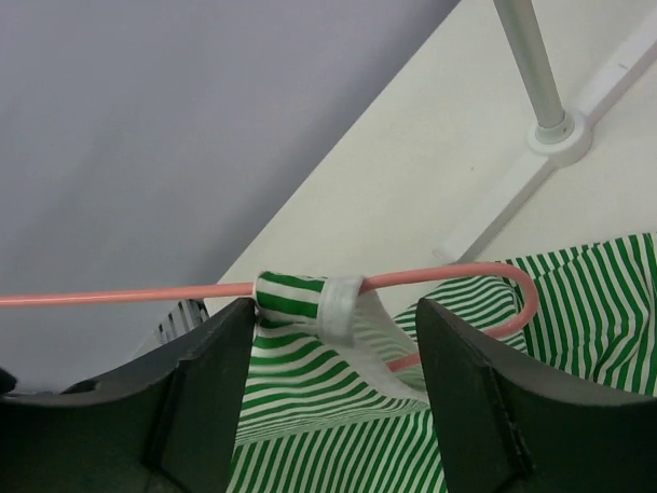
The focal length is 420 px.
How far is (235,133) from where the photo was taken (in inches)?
25.66

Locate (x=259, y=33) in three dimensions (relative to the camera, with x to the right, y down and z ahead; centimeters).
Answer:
(-9.6, -29.5, 59.0)

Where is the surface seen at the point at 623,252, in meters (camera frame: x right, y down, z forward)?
(0.245, 0.005, 0.341)

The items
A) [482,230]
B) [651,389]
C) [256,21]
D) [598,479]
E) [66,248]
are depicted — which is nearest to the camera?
[598,479]

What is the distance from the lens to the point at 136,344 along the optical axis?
0.78 meters

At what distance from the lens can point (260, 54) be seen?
23.85 inches

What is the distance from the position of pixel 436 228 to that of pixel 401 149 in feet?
0.49

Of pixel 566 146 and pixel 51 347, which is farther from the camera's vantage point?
pixel 51 347

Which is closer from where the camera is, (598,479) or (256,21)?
(598,479)

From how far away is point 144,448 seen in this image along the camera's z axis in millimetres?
67

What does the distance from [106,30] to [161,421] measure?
0.58 meters

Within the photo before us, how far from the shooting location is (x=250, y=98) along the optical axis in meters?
0.63

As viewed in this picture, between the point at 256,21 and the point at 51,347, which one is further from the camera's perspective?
the point at 51,347

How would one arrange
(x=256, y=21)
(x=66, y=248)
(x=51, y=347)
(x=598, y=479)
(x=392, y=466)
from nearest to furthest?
(x=598, y=479)
(x=392, y=466)
(x=256, y=21)
(x=66, y=248)
(x=51, y=347)

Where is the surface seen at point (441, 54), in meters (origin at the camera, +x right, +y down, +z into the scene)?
(0.167, -0.283, 0.621)

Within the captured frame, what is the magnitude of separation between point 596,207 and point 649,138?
8.1 cm

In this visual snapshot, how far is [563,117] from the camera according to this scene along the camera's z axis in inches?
15.71

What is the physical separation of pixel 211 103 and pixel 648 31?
526 millimetres

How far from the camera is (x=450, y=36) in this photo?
62.6 cm

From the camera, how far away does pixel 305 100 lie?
672mm

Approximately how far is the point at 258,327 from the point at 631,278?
0.32 m

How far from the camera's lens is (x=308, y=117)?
68.9 cm

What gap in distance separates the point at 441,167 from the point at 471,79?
13.9 cm
